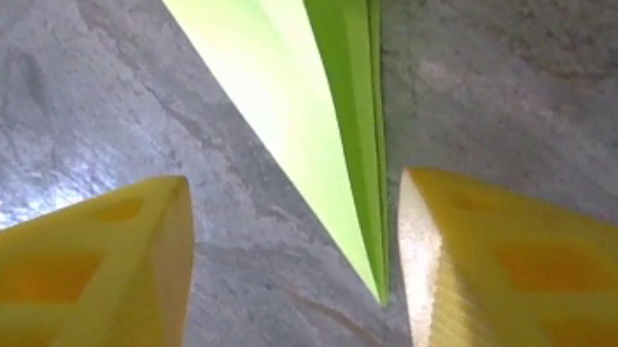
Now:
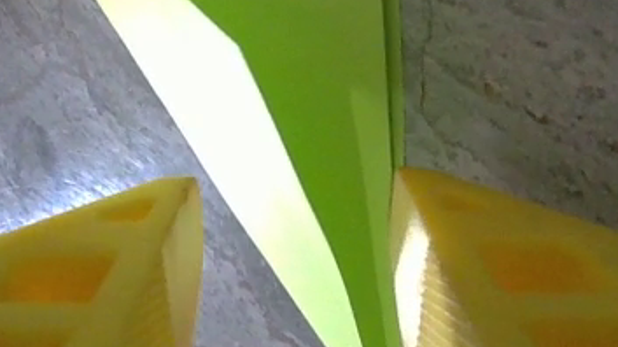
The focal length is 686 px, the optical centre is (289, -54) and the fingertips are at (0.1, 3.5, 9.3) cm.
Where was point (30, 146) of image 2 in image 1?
[18, 78]
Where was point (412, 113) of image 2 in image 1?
out of view
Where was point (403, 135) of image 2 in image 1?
out of view
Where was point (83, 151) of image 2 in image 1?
[72, 71]
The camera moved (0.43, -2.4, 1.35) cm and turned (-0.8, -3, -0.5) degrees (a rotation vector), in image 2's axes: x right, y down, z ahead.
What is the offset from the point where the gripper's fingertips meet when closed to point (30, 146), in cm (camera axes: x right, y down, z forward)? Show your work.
In image 1: (18, 78)
Lens distortion: small
With the camera's turn undone = (18, 78) rotated by (0.8, 3, 0.5) degrees = (58, 64)
Disparity in y = 64 − 146 = -82 px
Pixels from centre = 64 − (-54) = 118 px
Depth = (focal length × move down − pixels from centre × move ahead) ÷ disparity = (686 × (-2.4) − 118 × 1.35) ÷ (-82) = (-1646.4 − 159.3) ÷ (-82) = -1805.7 ÷ (-82) = 22.0 cm
Right of the camera = (x − centre x) × depth ÷ focal length = (30 − 289) × 22.0 ÷ 686 = -8.3 cm
Down from the camera = (y − centre y) × depth ÷ focal length = (146 − (-54)) × 22.0 ÷ 686 = 6.4 cm
From the fingertips = (right, down, depth) − fingertips = (-8.3, 6.4, 22.0) − (0.1, 3.5, 9.3) = (-8.4, 2.9, 12.7) cm
Between the fingers? no
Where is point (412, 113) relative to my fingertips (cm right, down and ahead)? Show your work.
In image 1: out of view, so can't triangulate
Depth by eye ≈ 11.0 cm
Right of the camera = (x − centre x) × depth ÷ focal length = (412 − 289) × 11.0 ÷ 686 = 2.0 cm
Down from the camera = (y − centre y) × depth ÷ focal length = (113 − (-54)) × 11.0 ÷ 686 = 2.7 cm
From the fingertips = (right, down, depth) − fingertips = (2.0, 2.7, 11.0) − (0.1, 3.5, 9.3) = (1.9, -0.8, 1.7) cm
Between the fingers? no
